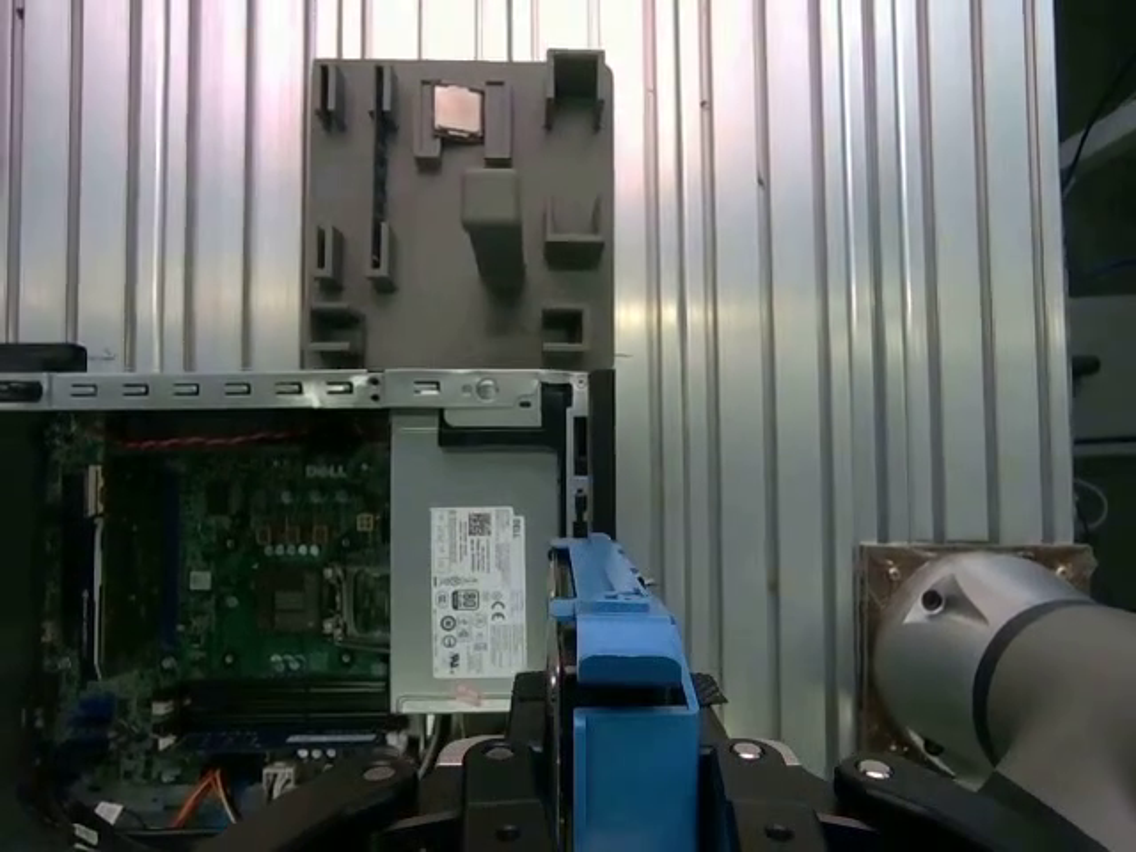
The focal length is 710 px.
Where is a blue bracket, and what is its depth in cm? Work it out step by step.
Location: (632, 746)
Opposite edges: (580, 699), (693, 688)
Apparent size = √((693 − 580)² + (699 − 688)²) = 114 px
Physical size ≈ 2.0 cm
Depth = focal length × physical size / apparent size = 710 × 2.0 / 114 = 12.5 cm
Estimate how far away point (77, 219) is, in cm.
47.9
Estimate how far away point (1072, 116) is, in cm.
131.2
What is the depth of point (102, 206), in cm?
47.8
